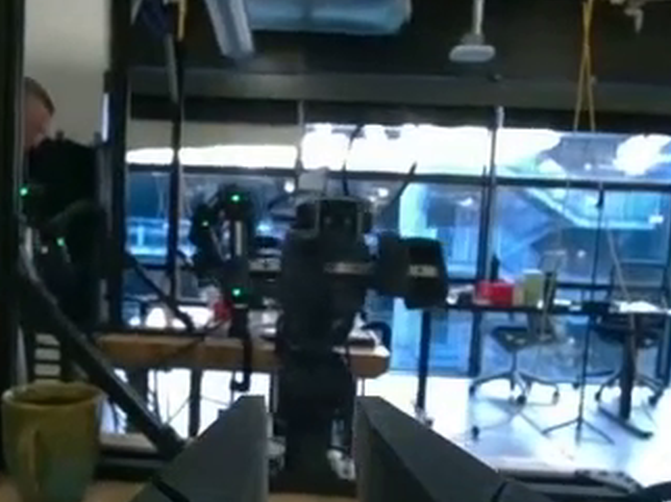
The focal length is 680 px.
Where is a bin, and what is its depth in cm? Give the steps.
Location: (48, 411)
Edge pixels: (5, 443), (98, 443)
Apparent span = 98 - 5 = 93 px
Physical span ≈ 8.8 cm
Distance = focal length · physical span / apparent span = 680 · 8.8 / 93 = 64.3 cm
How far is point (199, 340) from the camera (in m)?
1.800
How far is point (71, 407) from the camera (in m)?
0.655
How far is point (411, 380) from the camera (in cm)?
462.4
